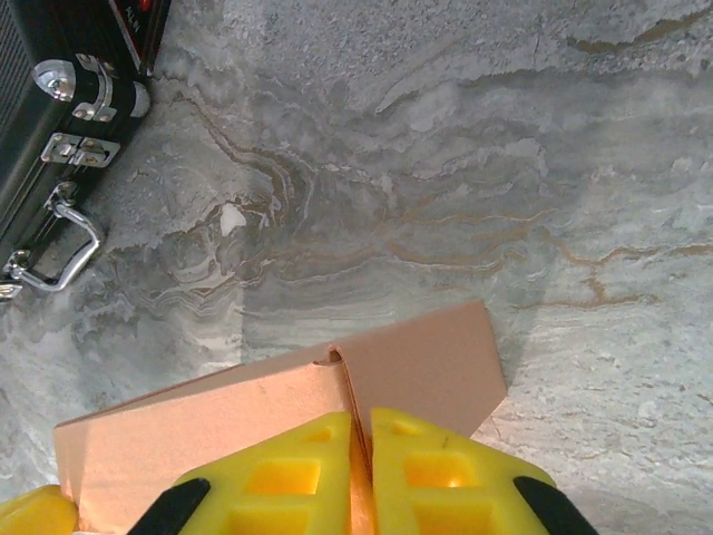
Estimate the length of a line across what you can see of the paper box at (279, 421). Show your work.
True size ≈ 18.2 cm
Endpoints: (60, 483), (497, 360)
Size in pixels = √((497 - 60)² + (483 - 360)²) = 454 px
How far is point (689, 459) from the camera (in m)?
0.144
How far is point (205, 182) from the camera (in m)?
0.266
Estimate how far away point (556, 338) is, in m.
0.164
